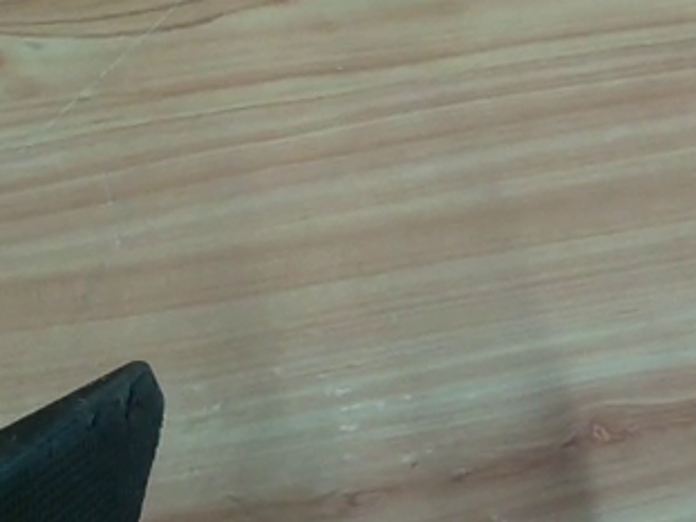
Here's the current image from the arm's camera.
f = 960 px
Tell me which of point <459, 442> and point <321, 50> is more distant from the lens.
Point <321, 50>.

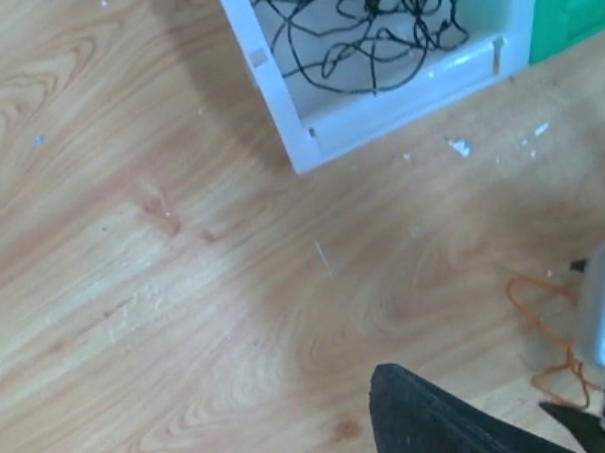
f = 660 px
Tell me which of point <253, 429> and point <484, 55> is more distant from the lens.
Point <253, 429>.

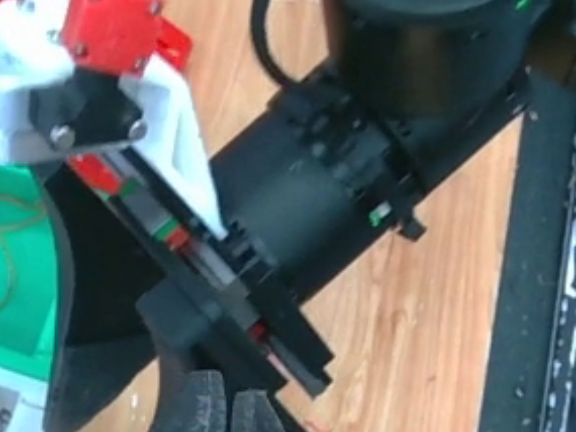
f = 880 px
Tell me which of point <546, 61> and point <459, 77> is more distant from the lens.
Point <546, 61>.

